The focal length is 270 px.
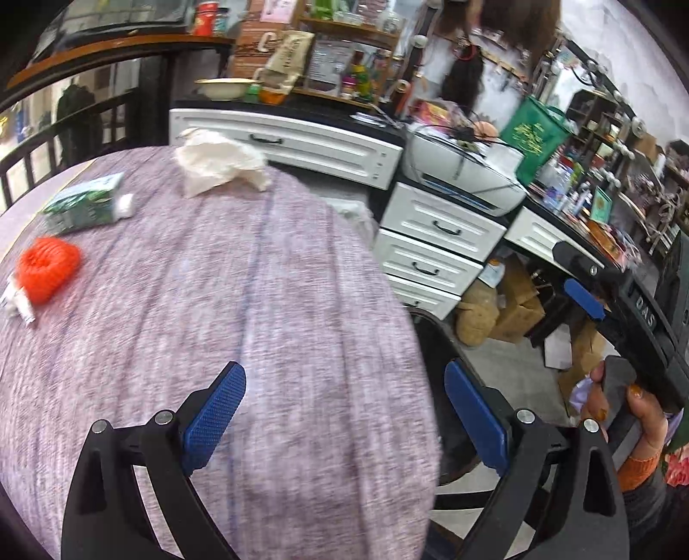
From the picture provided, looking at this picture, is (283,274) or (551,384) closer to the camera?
(283,274)

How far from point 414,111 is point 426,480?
3.527 feet

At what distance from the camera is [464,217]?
2.593 feet

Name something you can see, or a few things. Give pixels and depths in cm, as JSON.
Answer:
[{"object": "green paper bag", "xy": [535, 139], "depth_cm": 62.5}]

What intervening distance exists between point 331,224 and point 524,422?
10.88 inches

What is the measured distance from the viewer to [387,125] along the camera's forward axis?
0.701 metres

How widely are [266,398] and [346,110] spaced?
87.6 cm

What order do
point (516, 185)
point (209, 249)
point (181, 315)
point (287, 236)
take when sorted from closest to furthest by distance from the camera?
1. point (181, 315)
2. point (209, 249)
3. point (287, 236)
4. point (516, 185)

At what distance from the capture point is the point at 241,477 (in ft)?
0.375

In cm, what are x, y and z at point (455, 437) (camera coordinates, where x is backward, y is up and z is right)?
(-43.4, -29.5, 21.9)

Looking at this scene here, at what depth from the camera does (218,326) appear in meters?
0.178

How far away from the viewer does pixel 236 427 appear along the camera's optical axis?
13.4 centimetres

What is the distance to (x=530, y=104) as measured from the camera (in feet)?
1.897

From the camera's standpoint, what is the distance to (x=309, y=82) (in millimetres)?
718

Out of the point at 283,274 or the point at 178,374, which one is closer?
the point at 178,374

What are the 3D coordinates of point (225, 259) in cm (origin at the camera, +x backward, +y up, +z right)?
(-22.3, 2.7, -10.9)

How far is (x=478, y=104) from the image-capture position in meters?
0.814

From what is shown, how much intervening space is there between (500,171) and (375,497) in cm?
82.9
